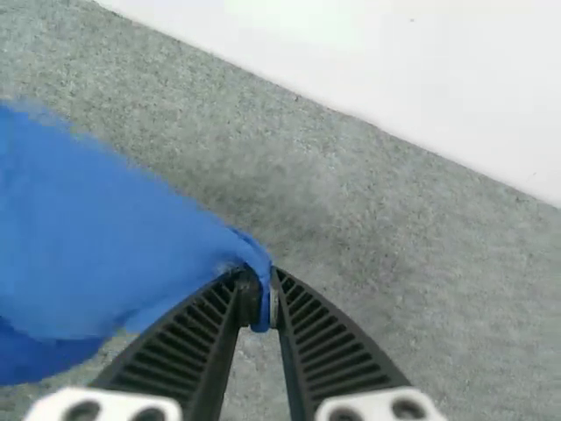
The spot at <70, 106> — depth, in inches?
14.1 in from the camera.

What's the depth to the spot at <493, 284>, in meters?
That's 0.423 m.

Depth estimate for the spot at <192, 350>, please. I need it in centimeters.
Roughly 9.3 cm from the viewpoint.

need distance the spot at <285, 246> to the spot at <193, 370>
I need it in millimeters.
It comes to 285 mm.

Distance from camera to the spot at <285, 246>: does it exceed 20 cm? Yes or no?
yes

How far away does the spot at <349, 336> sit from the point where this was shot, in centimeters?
I'd say 9.8 cm.

